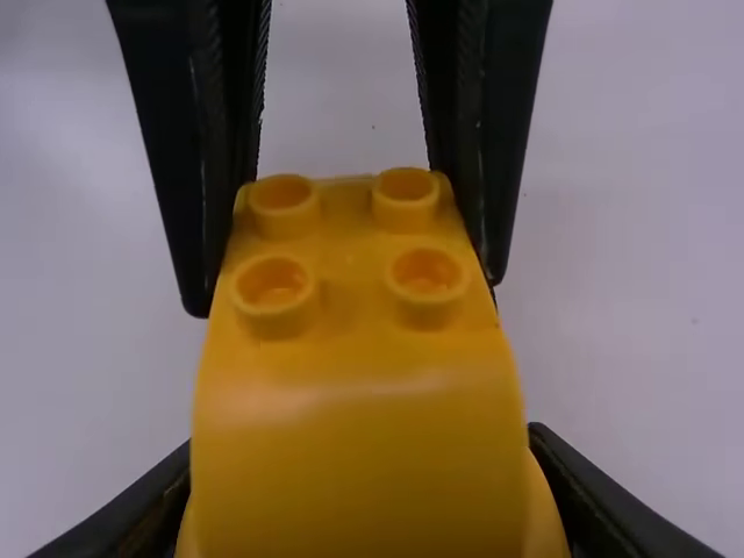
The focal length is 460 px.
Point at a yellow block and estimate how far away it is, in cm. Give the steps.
Pixel: (360, 430)
Endpoints: (201, 363), (513, 363)
Size in the image = 513 - 201 = 312 px
Real size ≈ 3.9 cm
Depth = focal length × real size / size in the image = 460 × 3.9 / 312 = 5.8 cm
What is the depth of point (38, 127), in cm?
19.9
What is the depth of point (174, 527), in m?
0.07
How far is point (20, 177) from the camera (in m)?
0.18
